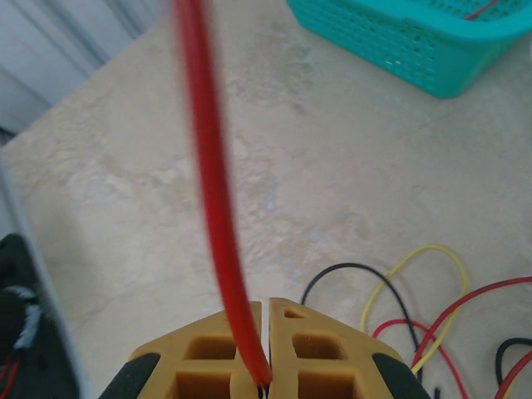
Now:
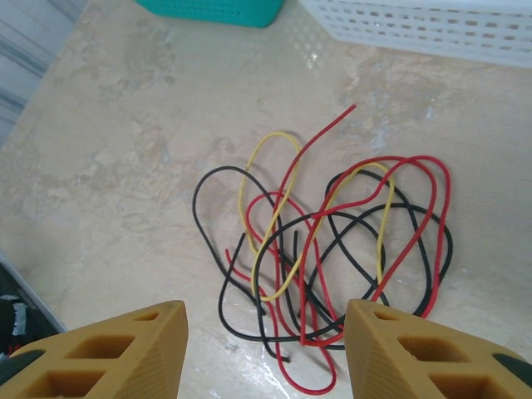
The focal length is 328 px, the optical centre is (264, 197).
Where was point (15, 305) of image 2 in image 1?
[28, 309]
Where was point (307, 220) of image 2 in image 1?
[462, 387]
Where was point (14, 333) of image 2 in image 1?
[17, 345]
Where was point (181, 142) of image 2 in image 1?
[296, 194]
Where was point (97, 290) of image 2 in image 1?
[136, 333]
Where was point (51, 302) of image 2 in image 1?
[71, 317]
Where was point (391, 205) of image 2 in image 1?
out of view
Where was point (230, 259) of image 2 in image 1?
hidden
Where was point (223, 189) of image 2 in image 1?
[340, 281]
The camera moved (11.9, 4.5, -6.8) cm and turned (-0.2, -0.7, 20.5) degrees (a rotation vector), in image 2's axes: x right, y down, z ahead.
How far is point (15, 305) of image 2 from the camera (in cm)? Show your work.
Match in image 1: (28, 309)
Lens distortion: small
Without the rotation = (28, 309) rotated by (0.2, 0.7, -20.5) degrees = (88, 381)
Parallax in y = 381 - 305 = 76 px
Pixels from centre = 381 - 197 = 184 px
Depth = (focal length * move down - pixels from centre * move ahead) / parallax = (328 * 4.5 - 184 * (-6.8)) / 76 = (1476 - (-1251.2)) / 76 = 2727.2 / 76 = 35.9 cm
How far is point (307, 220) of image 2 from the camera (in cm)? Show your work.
Match in image 1: (462, 387)
Lens distortion: small
Without the rotation = (462, 387) rotated by (0.2, 0.7, -20.5) degrees = (521, 305)
Parallax in x = 521 - 307 = 214 px
Pixels from centre = 521 - 264 = 257 px
Depth = (focal length * move right - pixels from centre * move ahead) / parallax = (328 * 11.9 - 257 * (-6.8)) / 214 = (3903.2 - (-1747.6)) / 214 = 5650.8 / 214 = 26.4 cm
